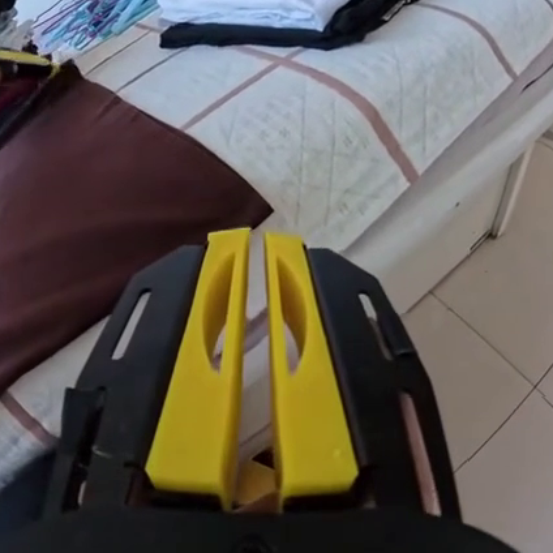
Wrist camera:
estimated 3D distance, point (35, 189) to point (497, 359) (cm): 91.9
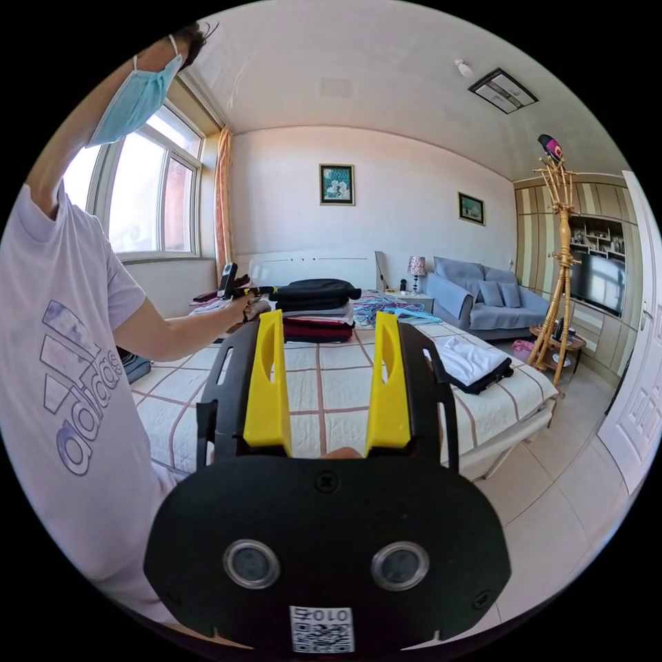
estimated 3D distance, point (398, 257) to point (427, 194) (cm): 121.8
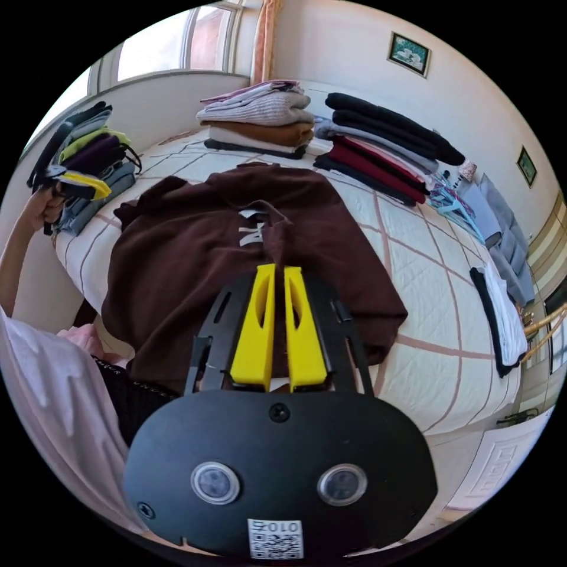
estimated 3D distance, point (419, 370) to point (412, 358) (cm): 2.3
